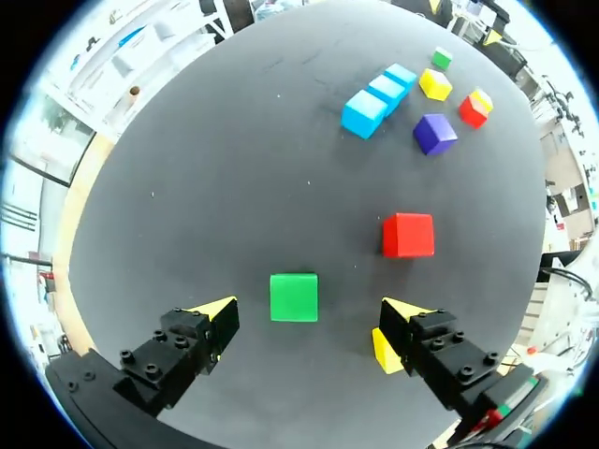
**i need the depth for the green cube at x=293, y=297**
4.7 in

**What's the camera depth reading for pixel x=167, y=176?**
6.7 in

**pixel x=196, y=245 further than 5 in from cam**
yes

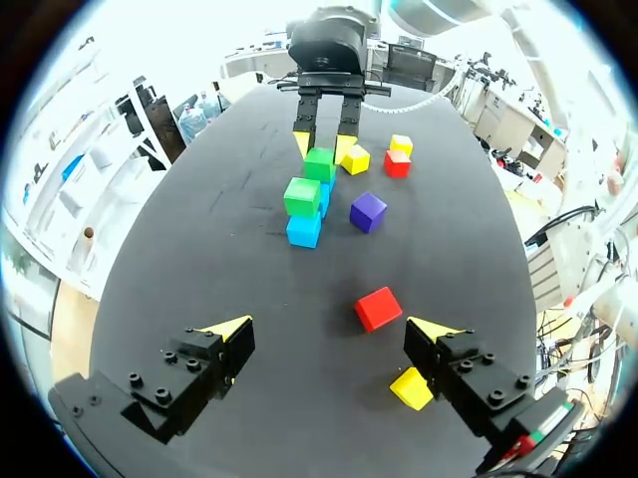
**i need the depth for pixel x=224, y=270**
8.7 in

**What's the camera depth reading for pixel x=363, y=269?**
8.8 in

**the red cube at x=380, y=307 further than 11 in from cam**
no

